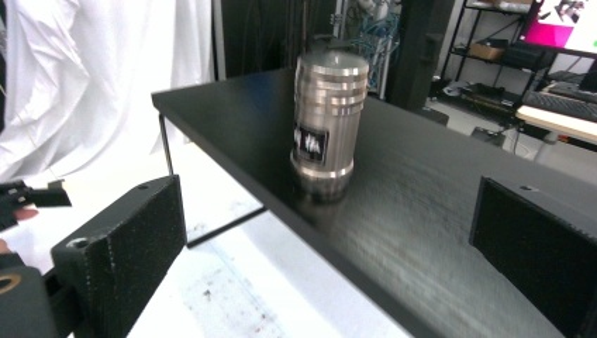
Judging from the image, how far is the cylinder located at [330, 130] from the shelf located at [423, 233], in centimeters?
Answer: Approximately 7.9 centimeters.
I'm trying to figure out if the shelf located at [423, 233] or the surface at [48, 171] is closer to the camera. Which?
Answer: The shelf located at [423, 233].
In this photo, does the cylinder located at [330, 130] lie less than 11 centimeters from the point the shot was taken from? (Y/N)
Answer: N.
